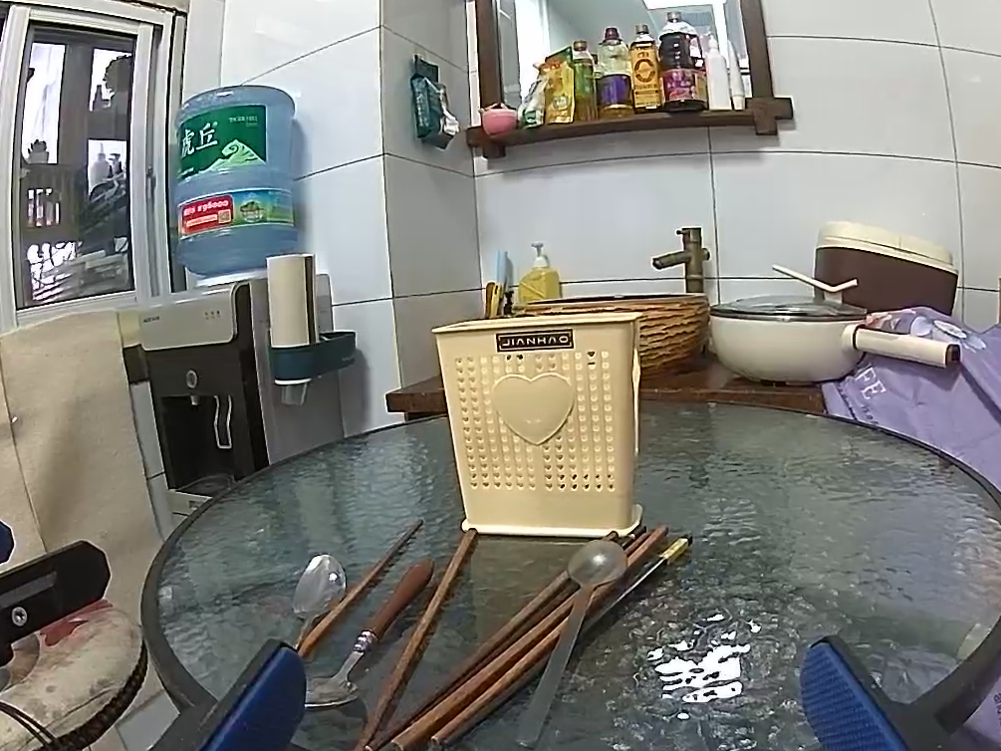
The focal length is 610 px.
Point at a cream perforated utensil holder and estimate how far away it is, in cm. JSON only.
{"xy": [542, 399], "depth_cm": 41.9}
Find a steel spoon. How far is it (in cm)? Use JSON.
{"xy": [598, 566], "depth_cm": 36.1}
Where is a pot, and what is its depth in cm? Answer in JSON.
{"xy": [775, 341], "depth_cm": 91.5}
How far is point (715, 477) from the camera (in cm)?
55.9
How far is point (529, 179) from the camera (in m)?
1.41
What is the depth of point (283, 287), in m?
0.98
